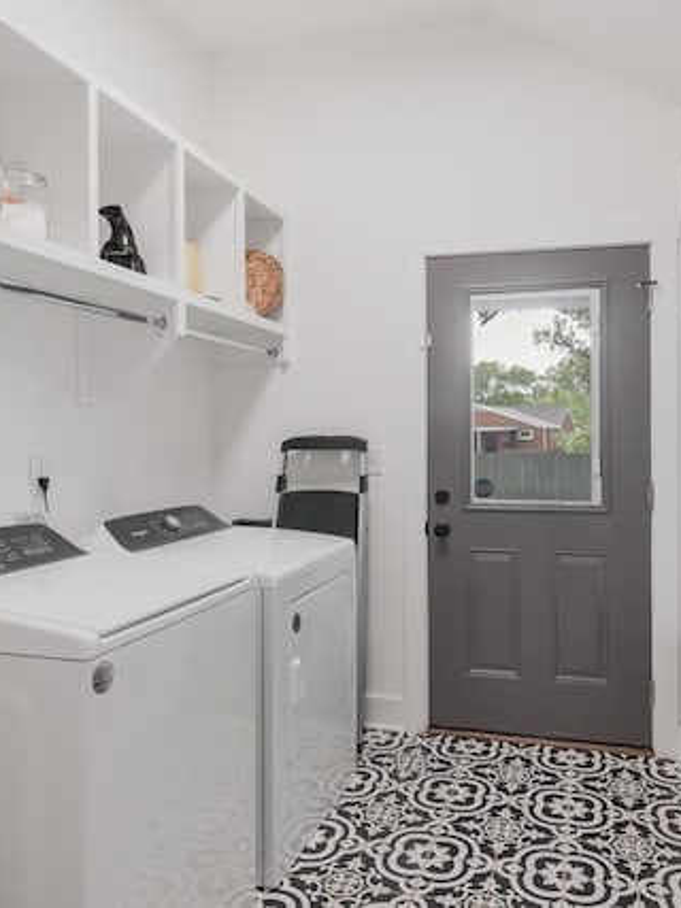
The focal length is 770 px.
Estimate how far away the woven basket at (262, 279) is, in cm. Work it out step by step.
Endpoints: (263, 250), (263, 317)
True size ≈ 27.3 cm
Size in the image = 317 - 250 = 67 px
Depth = focal length * true size / size in the image = 770 * 27.3 / 67 = 313.7 cm
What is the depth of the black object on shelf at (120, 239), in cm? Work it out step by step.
Endpoints: (111, 204), (135, 272)
True size ≈ 21.4 cm
Size in the image = sqrt((135 - 111)^2 + (272 - 204)^2) = 72 px
Depth = focal length * true size / size in the image = 770 * 21.4 / 72 = 228.9 cm
